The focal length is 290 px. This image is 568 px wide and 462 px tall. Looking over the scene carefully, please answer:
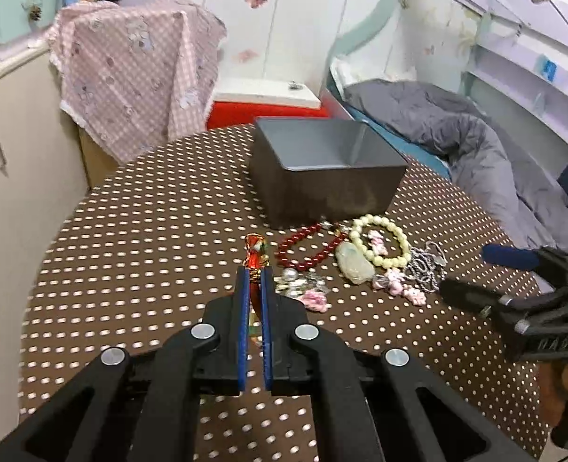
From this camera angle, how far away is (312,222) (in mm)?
281

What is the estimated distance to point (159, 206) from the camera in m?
0.259

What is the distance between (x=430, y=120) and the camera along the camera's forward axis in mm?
1135

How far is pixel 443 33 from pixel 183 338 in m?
2.242

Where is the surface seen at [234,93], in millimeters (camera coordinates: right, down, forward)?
(-237, -677, 1312)

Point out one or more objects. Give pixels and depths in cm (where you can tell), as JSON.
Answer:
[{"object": "red braided cord bracelet", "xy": [256, 254]}, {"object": "pink checked cloth", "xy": [140, 68], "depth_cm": 74.8}, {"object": "open grey box", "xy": [324, 169], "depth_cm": 23.4}, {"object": "pale jade pendant", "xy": [354, 266], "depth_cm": 24.6}, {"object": "dark red bead bracelet", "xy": [307, 247]}, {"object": "grey duvet", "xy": [465, 139], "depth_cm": 99.4}]

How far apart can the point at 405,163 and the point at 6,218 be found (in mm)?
870

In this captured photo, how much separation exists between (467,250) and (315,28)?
1.590 metres

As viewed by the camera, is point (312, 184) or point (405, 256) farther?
point (405, 256)

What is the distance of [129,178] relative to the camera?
0.910 ft

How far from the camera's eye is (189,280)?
0.213 m

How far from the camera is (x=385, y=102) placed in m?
1.283

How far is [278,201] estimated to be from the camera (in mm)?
245

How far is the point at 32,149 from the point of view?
0.593 m

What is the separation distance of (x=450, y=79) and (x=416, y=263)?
2153 millimetres

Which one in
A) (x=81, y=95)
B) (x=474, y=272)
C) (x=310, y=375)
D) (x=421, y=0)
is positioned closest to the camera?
(x=310, y=375)

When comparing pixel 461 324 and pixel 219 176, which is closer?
pixel 461 324

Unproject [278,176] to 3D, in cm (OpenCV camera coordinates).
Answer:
(-0.4, -4.4, 23.1)
